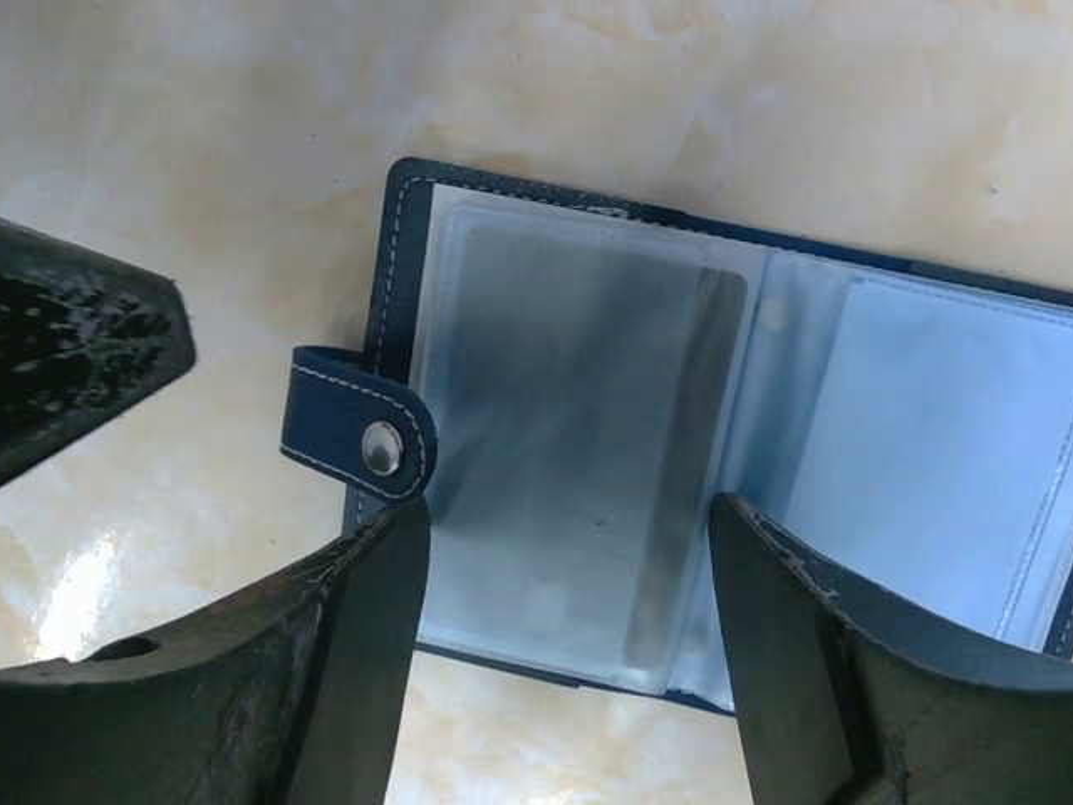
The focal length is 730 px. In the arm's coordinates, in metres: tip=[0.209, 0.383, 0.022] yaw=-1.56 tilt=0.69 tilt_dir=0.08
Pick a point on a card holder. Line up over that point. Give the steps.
Card holder: at (647, 356)
Spot straight below the gripper: (569, 502)
Offset right in the image ≈ 0.016 m
Offset up in the image ≈ 0.031 m
Image right, in the arm's axes = (cos(yaw), sin(yaw)) = (cos(-1.56), sin(-1.56)) = (0.011, -1.000)
Image up, in the arm's axes = (-sin(yaw), cos(yaw)) = (1.000, 0.011)
Move = offset right * image right + offset up * image up = 0.016 * (0.011, -1.000) + 0.031 * (1.000, 0.011) = (0.031, -0.016) m
Target = tip + move = (0.209, 0.383) + (0.031, -0.016) = (0.240, 0.367) m
Distance to move = sqrt(0.031^2 + (-0.016)^2) = 0.035 m
Lined up already (within 0.02 m)? 0.035 >= 0.02, so no
